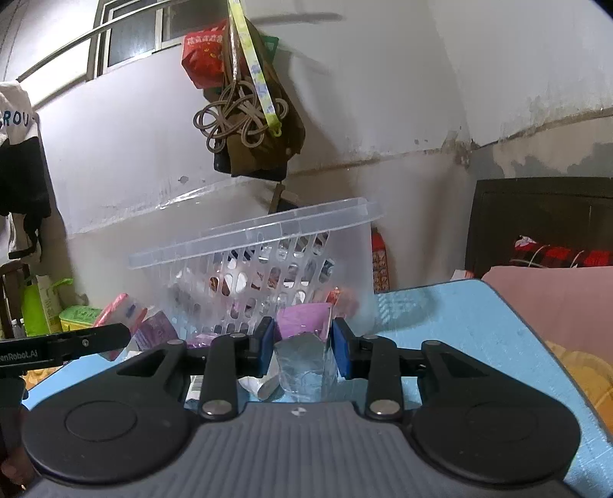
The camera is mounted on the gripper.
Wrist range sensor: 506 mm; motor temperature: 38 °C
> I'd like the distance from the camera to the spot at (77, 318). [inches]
34.3
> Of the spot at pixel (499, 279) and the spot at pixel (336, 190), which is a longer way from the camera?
spot at pixel (336, 190)
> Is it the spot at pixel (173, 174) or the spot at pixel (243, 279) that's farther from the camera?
spot at pixel (173, 174)
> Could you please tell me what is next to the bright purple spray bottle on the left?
The bottle on the left is green, not purple.
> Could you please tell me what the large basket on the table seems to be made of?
Translucent plastic
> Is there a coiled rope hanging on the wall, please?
Yes, a coiled rope is hanging on the wall.
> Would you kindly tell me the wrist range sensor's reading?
The wrist range sensor reads 506 mm.
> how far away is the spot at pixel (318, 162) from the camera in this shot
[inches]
39.7
